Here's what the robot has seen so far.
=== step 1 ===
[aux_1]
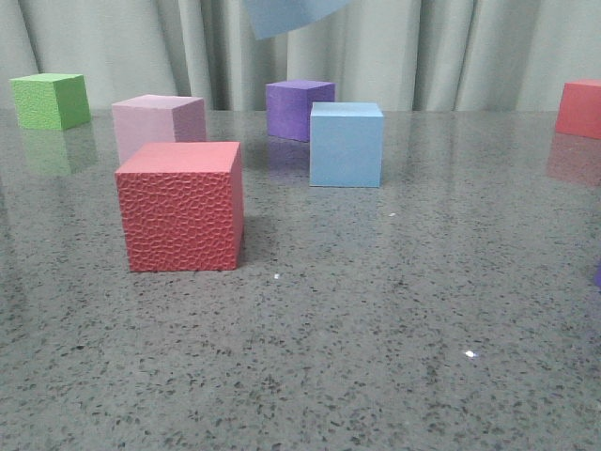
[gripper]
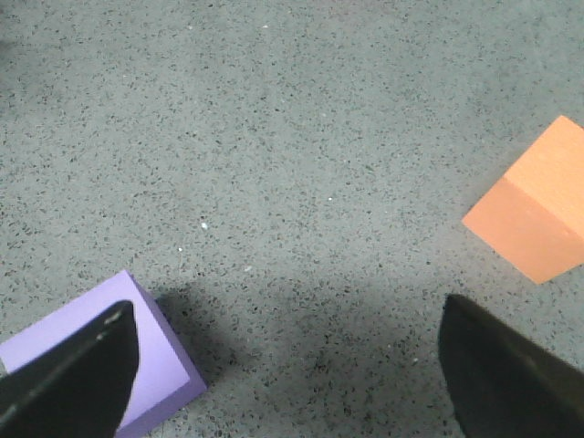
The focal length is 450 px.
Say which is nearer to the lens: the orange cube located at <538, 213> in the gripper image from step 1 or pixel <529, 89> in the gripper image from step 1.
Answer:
orange cube located at <538, 213> in the gripper image from step 1
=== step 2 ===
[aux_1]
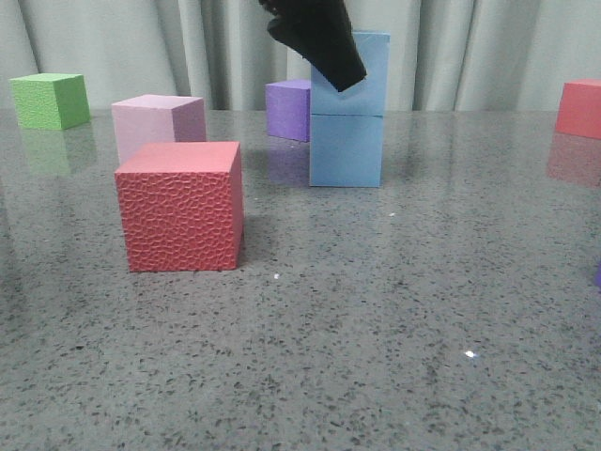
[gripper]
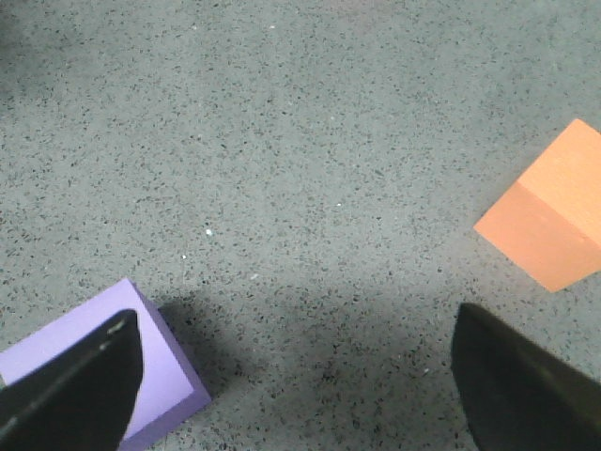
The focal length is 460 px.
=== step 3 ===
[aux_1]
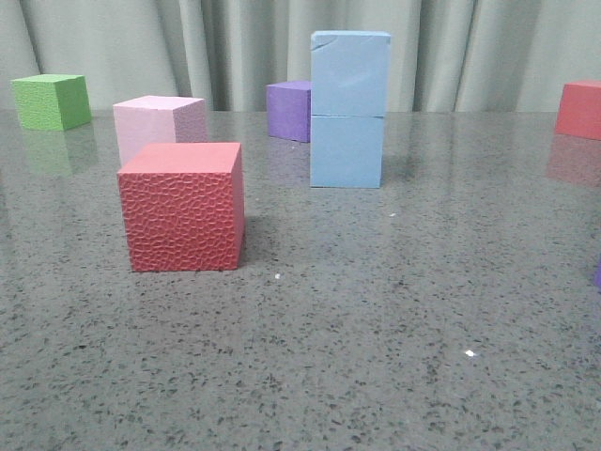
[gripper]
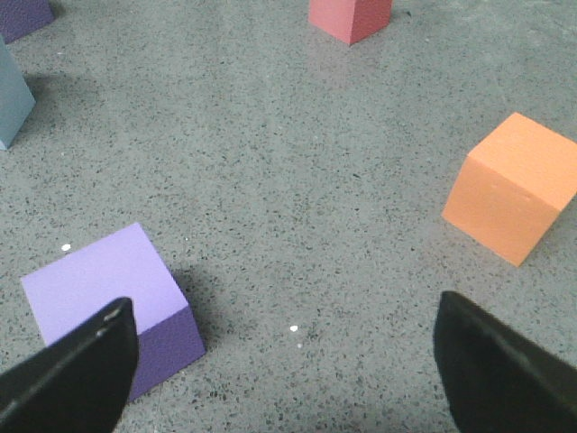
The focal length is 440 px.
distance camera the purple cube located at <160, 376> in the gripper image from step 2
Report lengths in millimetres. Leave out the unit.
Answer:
192
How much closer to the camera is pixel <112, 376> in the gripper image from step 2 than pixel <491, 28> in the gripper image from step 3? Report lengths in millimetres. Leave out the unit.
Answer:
385
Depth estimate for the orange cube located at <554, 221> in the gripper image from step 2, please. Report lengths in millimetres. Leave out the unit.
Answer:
240
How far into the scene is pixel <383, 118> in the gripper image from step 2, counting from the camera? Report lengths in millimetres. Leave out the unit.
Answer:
329
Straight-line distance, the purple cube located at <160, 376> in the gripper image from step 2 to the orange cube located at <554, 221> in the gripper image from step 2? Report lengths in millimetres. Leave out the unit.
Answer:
205
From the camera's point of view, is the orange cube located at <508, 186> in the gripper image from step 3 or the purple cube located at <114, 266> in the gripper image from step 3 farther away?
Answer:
orange cube
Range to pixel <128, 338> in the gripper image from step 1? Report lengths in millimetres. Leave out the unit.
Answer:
108
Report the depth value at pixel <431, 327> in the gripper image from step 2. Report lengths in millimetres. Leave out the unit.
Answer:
268
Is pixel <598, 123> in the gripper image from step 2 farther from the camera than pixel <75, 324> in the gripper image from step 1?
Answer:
Yep.
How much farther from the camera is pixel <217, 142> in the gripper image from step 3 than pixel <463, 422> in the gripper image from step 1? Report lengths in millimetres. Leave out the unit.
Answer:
261
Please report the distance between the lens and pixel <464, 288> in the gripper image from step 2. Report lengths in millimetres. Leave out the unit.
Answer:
280
